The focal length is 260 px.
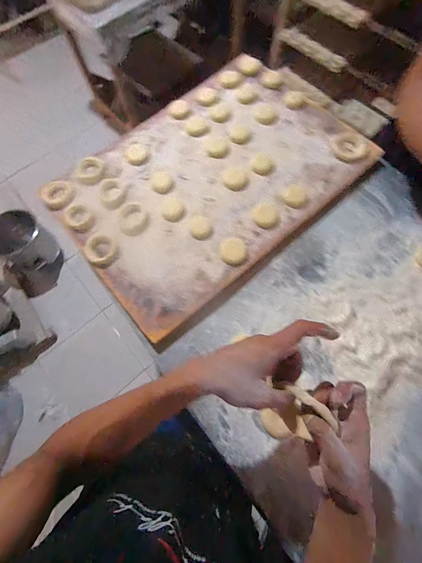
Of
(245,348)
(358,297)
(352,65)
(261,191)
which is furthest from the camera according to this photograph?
(352,65)

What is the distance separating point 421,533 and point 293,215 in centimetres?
52.4

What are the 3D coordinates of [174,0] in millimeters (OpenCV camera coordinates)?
(-191, -1462, 1358)

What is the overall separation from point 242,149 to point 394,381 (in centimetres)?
53.6

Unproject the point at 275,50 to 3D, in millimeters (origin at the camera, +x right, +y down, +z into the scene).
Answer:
(360, -1295, 1464)

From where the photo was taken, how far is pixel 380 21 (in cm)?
120.8

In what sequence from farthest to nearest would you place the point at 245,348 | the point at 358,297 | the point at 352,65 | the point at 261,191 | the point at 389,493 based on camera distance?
the point at 352,65
the point at 261,191
the point at 358,297
the point at 389,493
the point at 245,348

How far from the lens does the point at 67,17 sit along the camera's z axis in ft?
4.168

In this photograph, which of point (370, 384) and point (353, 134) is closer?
point (370, 384)

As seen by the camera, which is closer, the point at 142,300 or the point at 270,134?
the point at 142,300

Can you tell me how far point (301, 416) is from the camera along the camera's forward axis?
11.57 inches

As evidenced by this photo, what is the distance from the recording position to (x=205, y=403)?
1.409 feet

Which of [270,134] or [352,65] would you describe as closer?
[270,134]

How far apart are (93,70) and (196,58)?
0.630 metres

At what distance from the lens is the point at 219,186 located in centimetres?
54.8

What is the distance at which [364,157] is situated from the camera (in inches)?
21.62

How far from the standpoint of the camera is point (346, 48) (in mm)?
1336

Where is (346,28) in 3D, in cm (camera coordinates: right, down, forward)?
(67.2, -125.2, 129.3)

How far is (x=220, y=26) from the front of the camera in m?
1.492

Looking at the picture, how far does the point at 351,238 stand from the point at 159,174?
1.396 feet

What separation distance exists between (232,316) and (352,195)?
1.188ft

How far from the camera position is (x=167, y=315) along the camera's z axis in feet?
1.519

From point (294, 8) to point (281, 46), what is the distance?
0.153m
